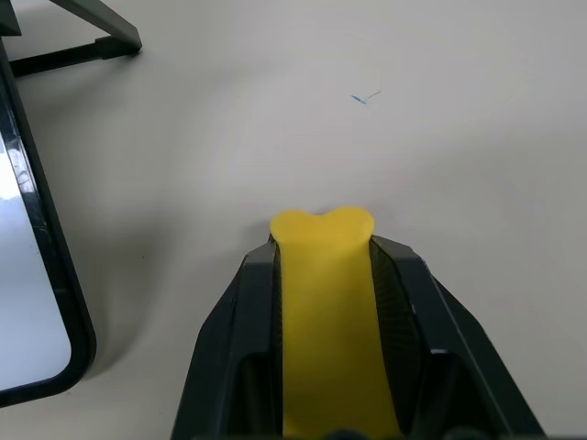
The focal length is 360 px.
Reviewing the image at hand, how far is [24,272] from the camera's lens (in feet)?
0.290

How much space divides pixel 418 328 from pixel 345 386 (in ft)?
0.089

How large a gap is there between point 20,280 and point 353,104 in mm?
114

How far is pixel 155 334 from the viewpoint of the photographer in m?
0.104

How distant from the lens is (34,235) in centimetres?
8.8

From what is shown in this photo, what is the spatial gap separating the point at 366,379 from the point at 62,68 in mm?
142

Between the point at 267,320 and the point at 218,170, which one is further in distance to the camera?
the point at 218,170

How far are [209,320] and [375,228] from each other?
2.58 inches

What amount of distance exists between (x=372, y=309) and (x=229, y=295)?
0.038m

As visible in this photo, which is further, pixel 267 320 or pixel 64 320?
pixel 64 320

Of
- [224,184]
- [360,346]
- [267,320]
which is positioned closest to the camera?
[267,320]

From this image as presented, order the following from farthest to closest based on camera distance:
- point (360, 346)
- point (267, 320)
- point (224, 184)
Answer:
point (224, 184), point (360, 346), point (267, 320)

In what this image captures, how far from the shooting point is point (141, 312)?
0.106m

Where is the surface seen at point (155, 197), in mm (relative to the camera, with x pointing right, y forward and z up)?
(-44, 118, 8)

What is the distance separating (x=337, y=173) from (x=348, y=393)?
0.069 m

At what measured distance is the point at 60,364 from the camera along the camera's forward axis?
9.0cm

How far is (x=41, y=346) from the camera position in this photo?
90 millimetres

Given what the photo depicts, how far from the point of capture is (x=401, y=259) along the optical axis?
0.077 m

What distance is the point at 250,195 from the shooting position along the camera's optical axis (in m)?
0.119

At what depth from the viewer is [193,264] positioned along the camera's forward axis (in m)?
0.111

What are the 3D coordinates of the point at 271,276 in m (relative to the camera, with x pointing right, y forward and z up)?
(-0.004, 0.073, -0.011)

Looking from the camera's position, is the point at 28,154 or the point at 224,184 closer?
the point at 28,154

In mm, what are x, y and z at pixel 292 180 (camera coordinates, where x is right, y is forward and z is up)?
(1, 121, 14)
